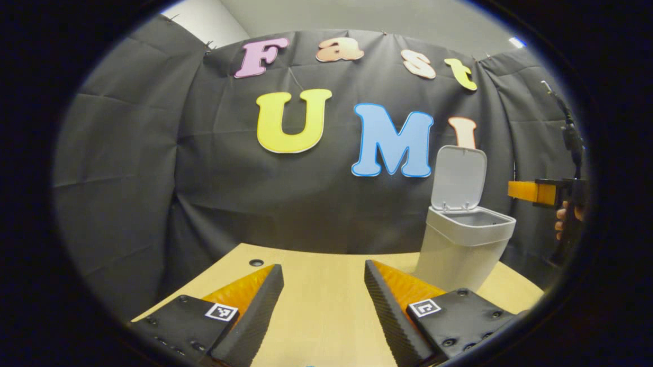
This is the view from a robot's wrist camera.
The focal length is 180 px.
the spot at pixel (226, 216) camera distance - 52.3 cm
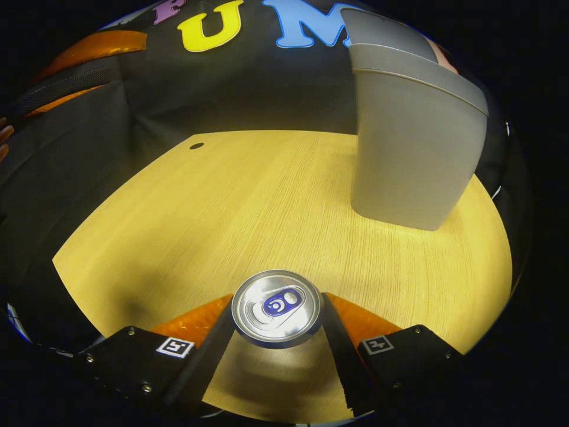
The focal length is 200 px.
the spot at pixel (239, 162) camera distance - 43.4 cm
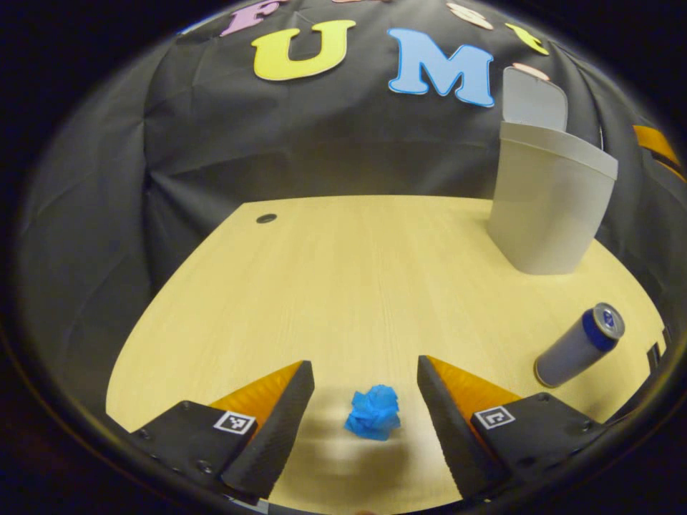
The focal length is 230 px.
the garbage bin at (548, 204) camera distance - 25.9 cm
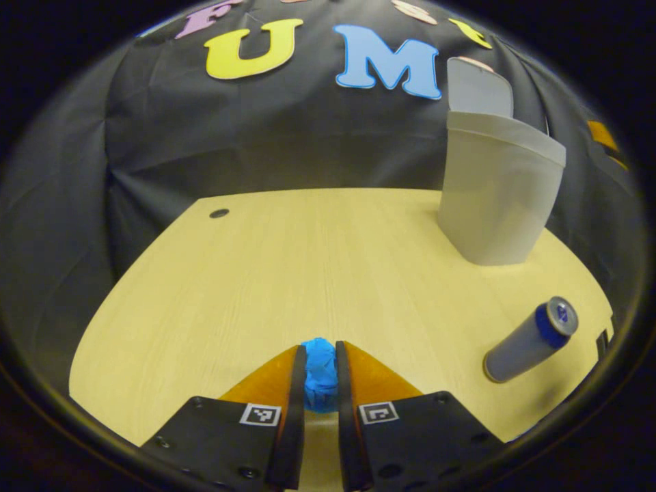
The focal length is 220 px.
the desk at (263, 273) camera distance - 37.9 cm
